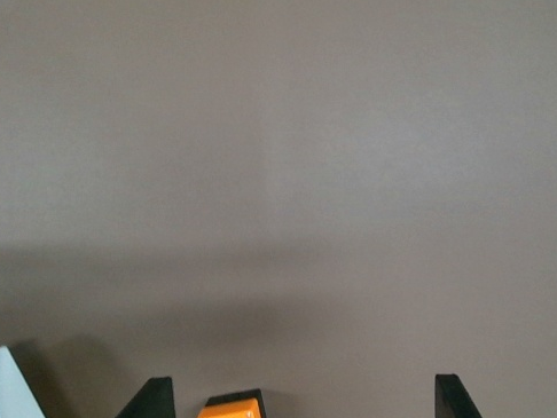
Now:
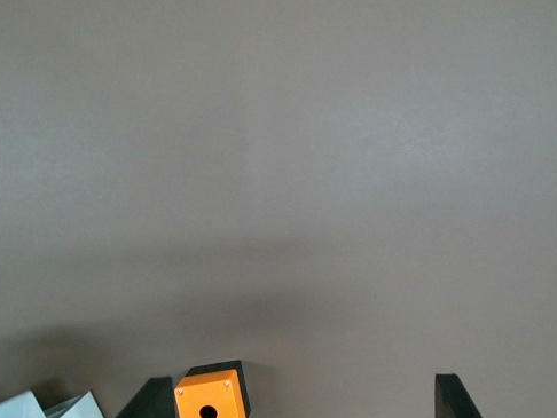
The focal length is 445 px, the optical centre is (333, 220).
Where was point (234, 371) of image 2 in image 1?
[254, 401]
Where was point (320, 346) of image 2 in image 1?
[341, 373]
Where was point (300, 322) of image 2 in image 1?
[321, 348]
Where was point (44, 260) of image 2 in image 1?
[59, 290]
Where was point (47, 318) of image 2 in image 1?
[63, 349]
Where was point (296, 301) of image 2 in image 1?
[316, 328]
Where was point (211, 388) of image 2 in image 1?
out of view
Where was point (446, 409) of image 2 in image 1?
on the gripper
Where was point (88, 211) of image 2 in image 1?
[105, 239]
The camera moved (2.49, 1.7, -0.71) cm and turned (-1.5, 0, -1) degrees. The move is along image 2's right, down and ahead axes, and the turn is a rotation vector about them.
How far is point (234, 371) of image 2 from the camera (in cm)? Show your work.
Match in image 1: (254, 401)
Lens distortion: small
With the camera's turn undone = (254, 401) rotated by (1.5, 0, 1) degrees = (252, 386)
Disparity in x = 252 - 234 = 18 px
Pixels from centre = 252 - 333 = -81 px
Depth = (focal length · move right - pixels from centre · move ahead) / disparity = (445 · 2.49 - (-81) · (-0.71)) / 18 = (1108.05 - 57.51) / 18 = 1050.54 / 18 = 58.4 cm
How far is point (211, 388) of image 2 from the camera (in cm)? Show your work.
Match in image 1: out of view, so can't triangulate
Depth ≈ 54.9 cm
